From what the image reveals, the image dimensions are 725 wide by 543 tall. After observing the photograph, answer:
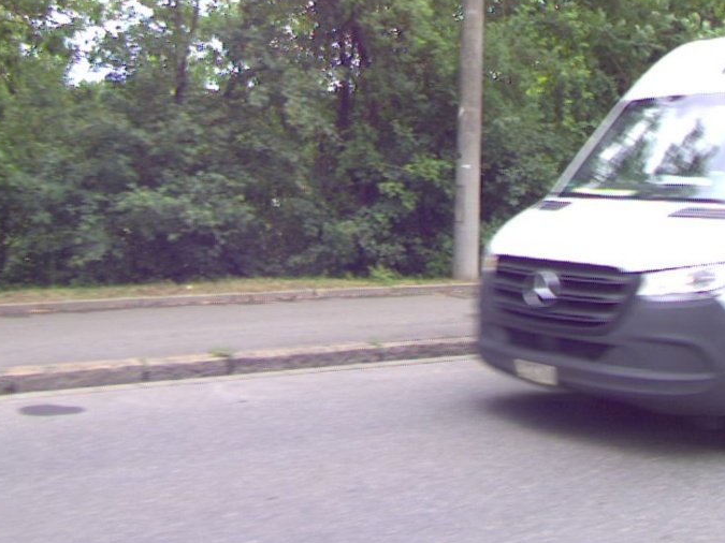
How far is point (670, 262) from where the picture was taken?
6728 millimetres

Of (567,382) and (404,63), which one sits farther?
(404,63)

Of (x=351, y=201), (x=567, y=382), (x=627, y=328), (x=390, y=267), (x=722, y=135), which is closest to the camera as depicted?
(x=627, y=328)

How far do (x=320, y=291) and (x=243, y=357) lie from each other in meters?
3.03

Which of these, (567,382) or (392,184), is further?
(392,184)

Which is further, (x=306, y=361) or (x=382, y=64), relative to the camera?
(x=382, y=64)

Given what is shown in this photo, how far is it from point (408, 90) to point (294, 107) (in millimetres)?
2410

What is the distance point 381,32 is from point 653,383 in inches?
255

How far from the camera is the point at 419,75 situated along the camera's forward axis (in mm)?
14629

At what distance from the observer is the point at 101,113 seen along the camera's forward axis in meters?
10.8

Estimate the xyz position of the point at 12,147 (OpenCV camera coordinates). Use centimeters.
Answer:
(-403, -136, 1176)

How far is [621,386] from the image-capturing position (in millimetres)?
7396

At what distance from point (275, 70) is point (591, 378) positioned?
18.4 ft

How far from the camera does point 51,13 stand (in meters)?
17.1

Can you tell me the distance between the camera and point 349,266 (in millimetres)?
13500

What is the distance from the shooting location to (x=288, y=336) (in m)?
8.26

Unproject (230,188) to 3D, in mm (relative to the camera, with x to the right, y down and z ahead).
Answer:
(-1432, -854, 11198)

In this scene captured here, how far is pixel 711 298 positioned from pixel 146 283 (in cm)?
560

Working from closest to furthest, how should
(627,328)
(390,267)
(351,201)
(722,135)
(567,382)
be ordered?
(627,328), (567,382), (722,135), (390,267), (351,201)

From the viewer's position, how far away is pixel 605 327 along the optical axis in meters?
7.22

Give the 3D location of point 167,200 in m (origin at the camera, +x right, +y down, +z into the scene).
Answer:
(-2.06, -0.72, 10.90)

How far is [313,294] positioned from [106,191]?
261 cm

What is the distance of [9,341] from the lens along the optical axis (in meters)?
7.48
